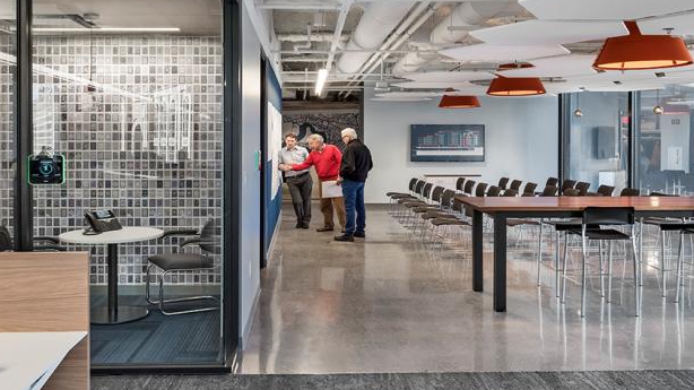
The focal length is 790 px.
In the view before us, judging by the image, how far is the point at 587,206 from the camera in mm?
6861

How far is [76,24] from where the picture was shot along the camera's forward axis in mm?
5325

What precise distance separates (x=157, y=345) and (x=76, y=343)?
8.91 feet

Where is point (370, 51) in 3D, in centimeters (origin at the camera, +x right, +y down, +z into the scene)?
(32, -196, 1077)

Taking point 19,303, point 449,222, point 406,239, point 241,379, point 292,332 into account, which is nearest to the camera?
point 19,303

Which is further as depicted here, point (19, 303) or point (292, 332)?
point (292, 332)

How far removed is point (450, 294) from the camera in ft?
25.0

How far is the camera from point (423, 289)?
7879mm

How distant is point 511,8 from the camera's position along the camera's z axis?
27.1ft

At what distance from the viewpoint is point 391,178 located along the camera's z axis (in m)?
20.0

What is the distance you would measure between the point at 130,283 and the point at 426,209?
258 inches

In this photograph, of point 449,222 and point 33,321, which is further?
point 449,222

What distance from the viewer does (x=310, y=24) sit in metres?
11.6

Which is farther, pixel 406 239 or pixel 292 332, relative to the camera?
pixel 406 239

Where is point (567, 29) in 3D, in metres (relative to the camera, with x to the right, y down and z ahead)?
(2.00, -1.50, 7.03)

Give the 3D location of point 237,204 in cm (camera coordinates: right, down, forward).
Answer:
(-72, 6, 528)

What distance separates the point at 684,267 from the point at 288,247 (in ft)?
18.2

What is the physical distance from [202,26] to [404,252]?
613cm

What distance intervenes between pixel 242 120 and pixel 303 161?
925 centimetres

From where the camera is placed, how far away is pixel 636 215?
284 inches

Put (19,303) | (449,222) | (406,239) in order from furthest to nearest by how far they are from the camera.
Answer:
(406,239)
(449,222)
(19,303)

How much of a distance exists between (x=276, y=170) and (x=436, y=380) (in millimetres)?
9215

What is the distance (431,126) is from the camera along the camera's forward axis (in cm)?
1996
